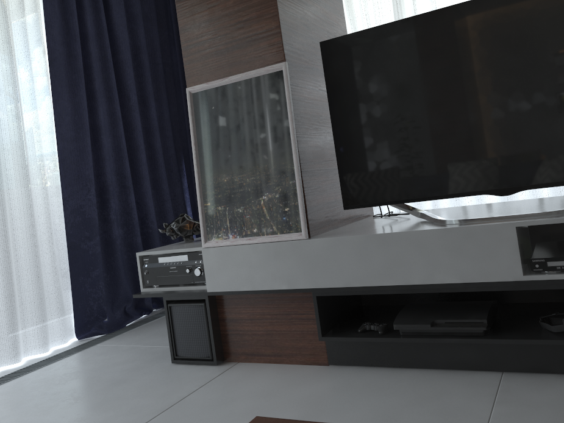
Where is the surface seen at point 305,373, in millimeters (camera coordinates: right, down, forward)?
(90, 616, 2107)

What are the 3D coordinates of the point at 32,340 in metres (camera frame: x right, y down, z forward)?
(-1.33, 0.69, 2.92)

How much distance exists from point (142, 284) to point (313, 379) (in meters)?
0.98

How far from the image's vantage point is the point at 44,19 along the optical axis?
3138 mm

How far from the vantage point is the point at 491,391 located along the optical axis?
1732 millimetres

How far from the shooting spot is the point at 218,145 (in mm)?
2270

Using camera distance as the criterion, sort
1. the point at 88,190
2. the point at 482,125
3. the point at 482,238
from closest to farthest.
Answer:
the point at 482,238, the point at 482,125, the point at 88,190

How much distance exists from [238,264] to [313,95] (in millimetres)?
791

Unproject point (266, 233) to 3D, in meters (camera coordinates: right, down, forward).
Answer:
(-0.06, 0.09, 2.18)

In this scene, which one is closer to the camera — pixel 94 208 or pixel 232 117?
pixel 232 117

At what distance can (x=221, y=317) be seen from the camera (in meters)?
2.38

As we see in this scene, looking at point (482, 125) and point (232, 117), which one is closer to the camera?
point (482, 125)

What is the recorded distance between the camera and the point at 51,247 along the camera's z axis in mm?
3051

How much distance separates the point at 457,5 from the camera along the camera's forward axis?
1.92 meters

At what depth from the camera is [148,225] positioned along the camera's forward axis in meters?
3.70

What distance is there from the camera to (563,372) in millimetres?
1773

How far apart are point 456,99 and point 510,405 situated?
1.03 metres

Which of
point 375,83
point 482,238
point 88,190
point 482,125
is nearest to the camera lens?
point 482,238

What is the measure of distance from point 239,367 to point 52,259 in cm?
141

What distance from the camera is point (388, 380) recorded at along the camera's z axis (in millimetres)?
1935

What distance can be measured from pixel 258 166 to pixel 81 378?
1.25 meters

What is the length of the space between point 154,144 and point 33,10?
1.18 metres

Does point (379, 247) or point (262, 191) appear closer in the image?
point (379, 247)
